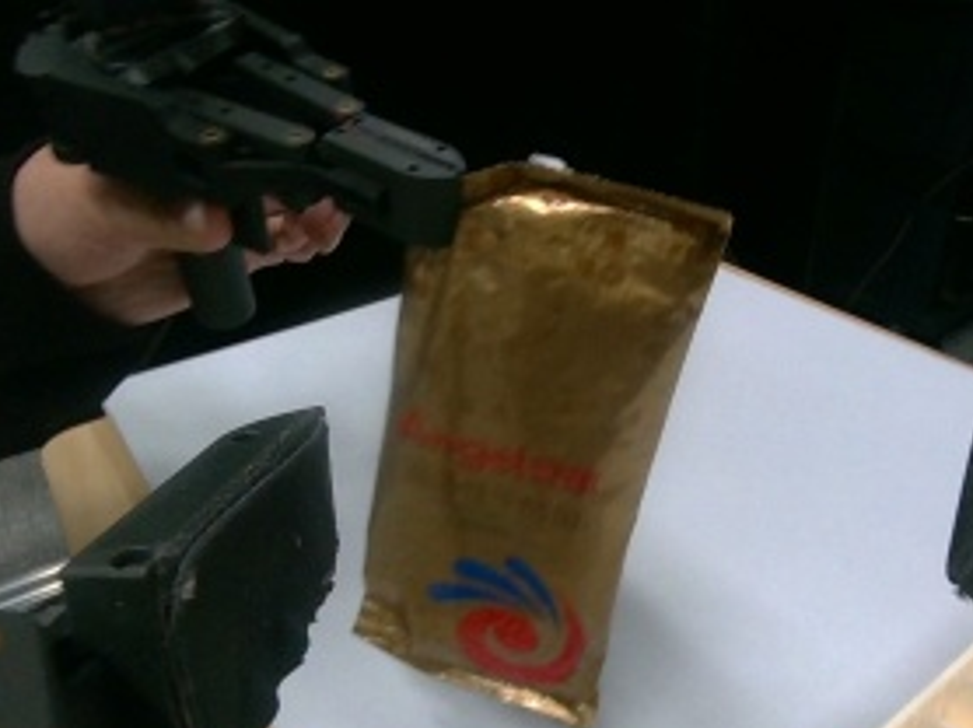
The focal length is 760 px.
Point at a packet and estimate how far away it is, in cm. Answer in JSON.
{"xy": [547, 316], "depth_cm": 20.3}
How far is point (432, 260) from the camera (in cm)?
21.0
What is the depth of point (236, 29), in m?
0.237
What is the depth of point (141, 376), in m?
0.561
